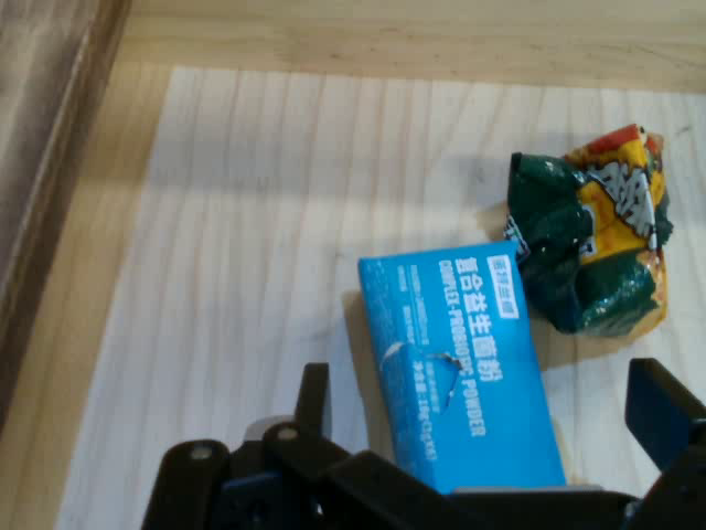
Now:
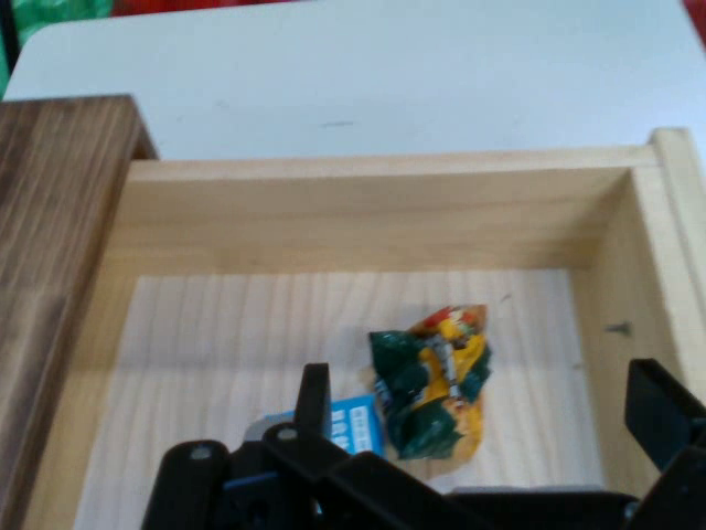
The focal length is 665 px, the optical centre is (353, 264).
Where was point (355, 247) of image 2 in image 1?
[484, 41]
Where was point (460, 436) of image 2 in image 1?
[654, 307]
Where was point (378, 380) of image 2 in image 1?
[510, 226]
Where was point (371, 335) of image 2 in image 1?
[514, 158]
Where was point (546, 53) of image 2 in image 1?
out of view
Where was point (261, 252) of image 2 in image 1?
[349, 39]
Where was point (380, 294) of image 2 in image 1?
[505, 114]
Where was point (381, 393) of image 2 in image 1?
[513, 243]
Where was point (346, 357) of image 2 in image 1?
[460, 194]
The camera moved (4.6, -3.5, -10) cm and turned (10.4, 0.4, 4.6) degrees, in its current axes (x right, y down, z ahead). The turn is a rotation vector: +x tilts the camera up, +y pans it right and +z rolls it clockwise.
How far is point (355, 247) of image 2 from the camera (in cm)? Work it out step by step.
Same point in image 1: (484, 41)
Lens distortion: small
Without the rotation = (484, 41) rotated by (-10.4, -0.4, -4.6) degrees = (461, 160)
Parallax in x = 461 - 355 = 106 px
Pixels from centre = 461 - 353 = 108 px
Depth = (focal length × move right - pixels from centre × move ahead) / parallax = (665 × 4.6 - 108 × (-10)) / 106 = (3059 - (-1080)) / 106 = 4139 / 106 = 39.0 cm
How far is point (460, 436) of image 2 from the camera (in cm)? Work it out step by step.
Same point in image 1: (654, 307)
Lens distortion: small
Without the rotation = (654, 307) rotated by (-10.4, -0.4, -4.6) degrees = (663, 406)
Parallax in x = 663 - 460 = 203 px
Pixels from centre = 663 - 353 = 310 px
Depth = (focal length × move right - pixels from centre × move ahead) / parallax = (665 × 4.6 - 310 × (-10)) / 203 = (3059 - (-3100)) / 203 = 6159 / 203 = 30.3 cm
